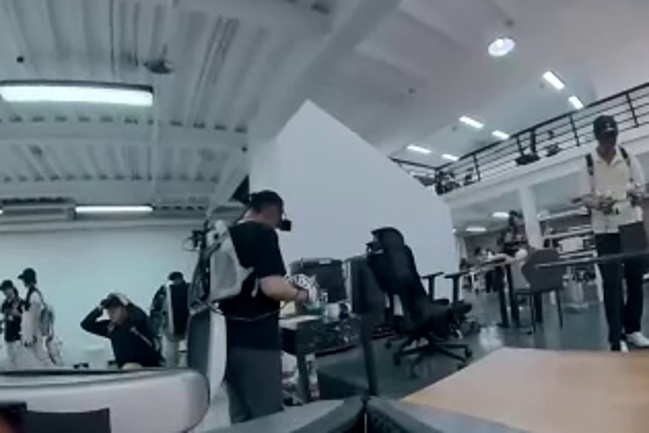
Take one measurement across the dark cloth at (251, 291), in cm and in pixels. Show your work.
Real size ~ 60.9 cm
Endpoints: (247, 349), (257, 224)
Size in pixels = sqrt((257 - 247)**2 + (349 - 224)**2) = 125 px
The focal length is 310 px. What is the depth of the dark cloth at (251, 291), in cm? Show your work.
Depth = focal length * real size / size in pixels = 310 * 60.9 / 125 = 151.0 cm
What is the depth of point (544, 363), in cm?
84.3
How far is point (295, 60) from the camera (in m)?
2.232
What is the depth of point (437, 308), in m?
2.324
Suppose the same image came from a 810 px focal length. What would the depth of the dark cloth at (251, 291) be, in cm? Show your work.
Depth = focal length * real size / size in pixels = 810 * 60.9 / 125 = 394.6 cm
